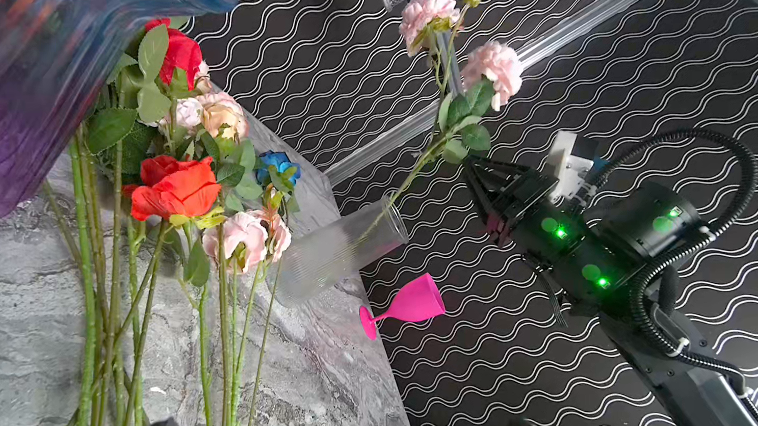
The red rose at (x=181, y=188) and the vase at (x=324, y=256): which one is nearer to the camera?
red rose
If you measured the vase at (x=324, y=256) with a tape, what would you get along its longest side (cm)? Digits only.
19.6
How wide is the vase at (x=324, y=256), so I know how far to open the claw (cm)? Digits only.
7.5
